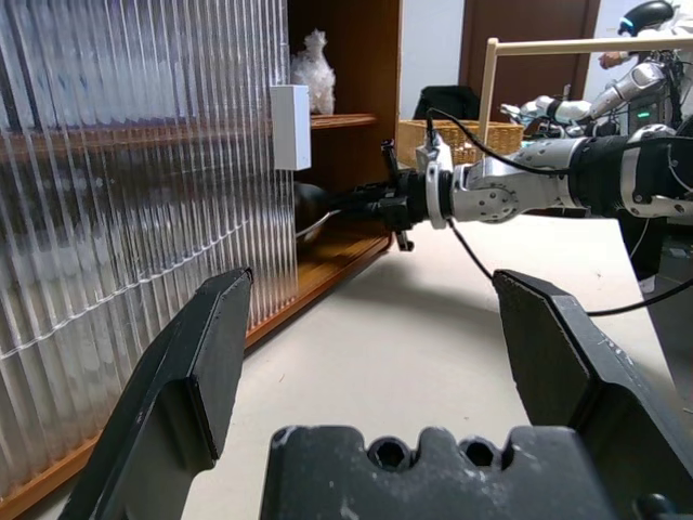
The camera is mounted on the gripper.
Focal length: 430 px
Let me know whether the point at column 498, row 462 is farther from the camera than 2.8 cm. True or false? true
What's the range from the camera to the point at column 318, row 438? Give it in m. roughly 0.062 m
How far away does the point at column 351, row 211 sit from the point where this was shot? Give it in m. roughly 0.461 m
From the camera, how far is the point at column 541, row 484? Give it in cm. roughly 5.6 cm
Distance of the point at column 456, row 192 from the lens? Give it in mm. roughly 400 mm
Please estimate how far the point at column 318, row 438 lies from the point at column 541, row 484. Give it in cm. roughly 3.1 cm
